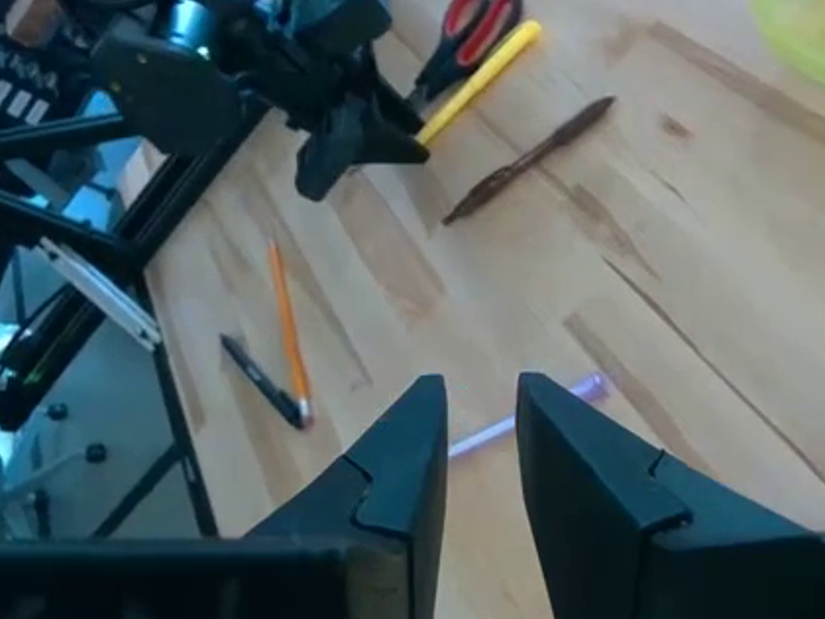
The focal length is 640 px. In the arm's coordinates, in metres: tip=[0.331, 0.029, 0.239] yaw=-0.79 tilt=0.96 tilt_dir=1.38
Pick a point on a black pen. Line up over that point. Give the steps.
Black pen: at (272, 392)
Where the gripper would land: (799, 500)
Offset right in the picture ≈ -0.358 m
Offset up in the picture ≈ 0.099 m
Picture right, in the arm's axes = (cos(yaw), sin(yaw)) = (cos(-0.79), sin(-0.79)) = (0.704, -0.710)
Picture up, in the arm's axes = (-sin(yaw), cos(yaw)) = (0.710, 0.704)
Move = offset right * picture right + offset up * picture up = -0.358 * (0.704, -0.710) + 0.099 * (0.710, 0.704) = (-0.182, 0.324) m
New position = tip + move = (0.331, 0.029) + (-0.182, 0.324) = (0.149, 0.353) m
Length of the move = sqrt((-0.182)^2 + 0.324^2) = 0.372 m
Lined up before moving (within 0.02 m)? 0.372 >= 0.02, so no
